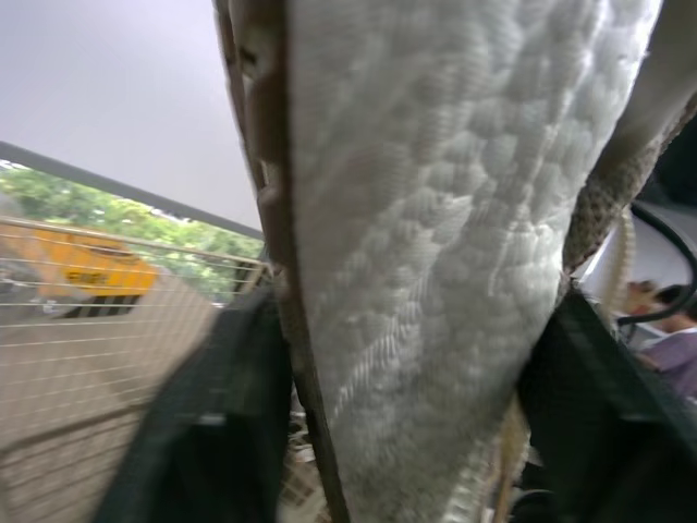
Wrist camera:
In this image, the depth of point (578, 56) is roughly 56 mm.
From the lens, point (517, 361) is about 72 mm away.
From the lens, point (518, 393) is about 79 mm away.
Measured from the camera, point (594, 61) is 57 mm away.
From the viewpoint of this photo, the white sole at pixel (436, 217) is 59 mm away.
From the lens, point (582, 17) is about 55 mm away.
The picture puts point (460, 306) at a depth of 65 mm.
